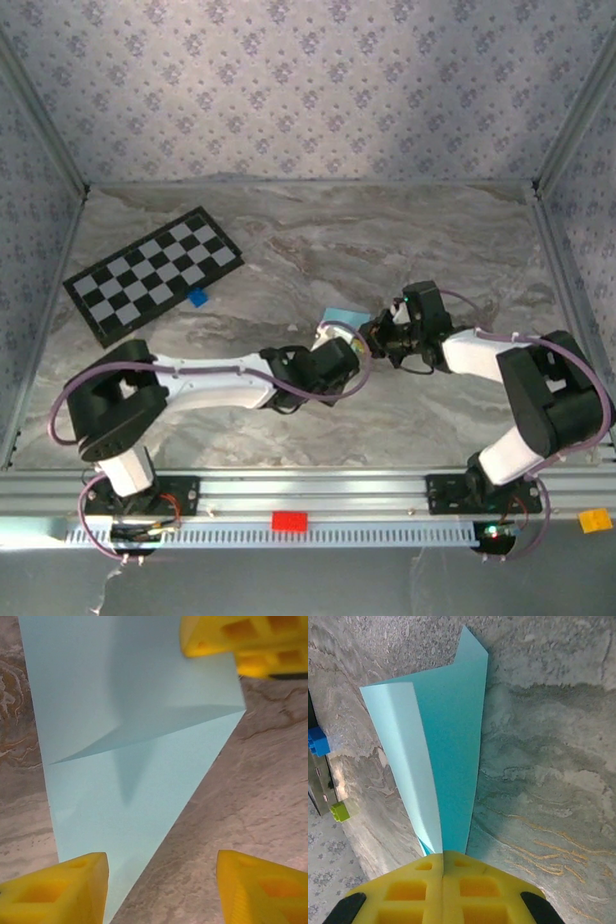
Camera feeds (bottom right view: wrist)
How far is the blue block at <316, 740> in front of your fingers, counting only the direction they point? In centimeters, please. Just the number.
27.9
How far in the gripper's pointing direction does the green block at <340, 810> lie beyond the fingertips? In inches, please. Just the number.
13.2
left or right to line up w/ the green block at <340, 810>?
left
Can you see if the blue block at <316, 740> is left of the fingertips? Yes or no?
yes
